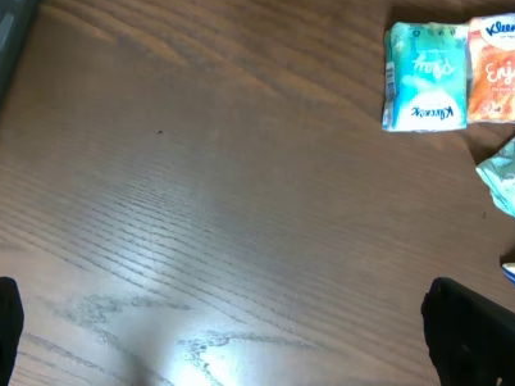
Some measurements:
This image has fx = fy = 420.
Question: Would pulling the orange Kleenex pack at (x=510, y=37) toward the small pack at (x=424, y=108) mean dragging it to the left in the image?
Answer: yes

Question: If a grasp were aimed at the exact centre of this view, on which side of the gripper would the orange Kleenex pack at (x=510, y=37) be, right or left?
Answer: right

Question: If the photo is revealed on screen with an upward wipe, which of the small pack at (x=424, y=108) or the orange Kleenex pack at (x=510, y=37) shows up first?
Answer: the small pack

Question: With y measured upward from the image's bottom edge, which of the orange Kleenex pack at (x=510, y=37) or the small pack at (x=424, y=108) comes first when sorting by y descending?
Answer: the orange Kleenex pack

